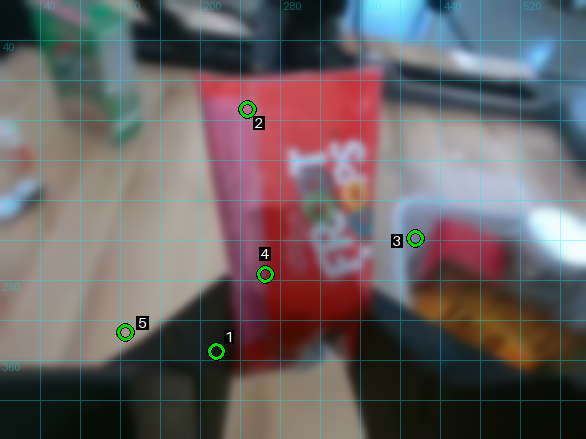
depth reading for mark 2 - 8.2 cm
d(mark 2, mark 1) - 4.9 cm
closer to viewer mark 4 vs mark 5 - Mark 4
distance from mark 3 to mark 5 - 22.1 cm
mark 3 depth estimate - 29.9 cm
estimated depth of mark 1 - 7.3 cm
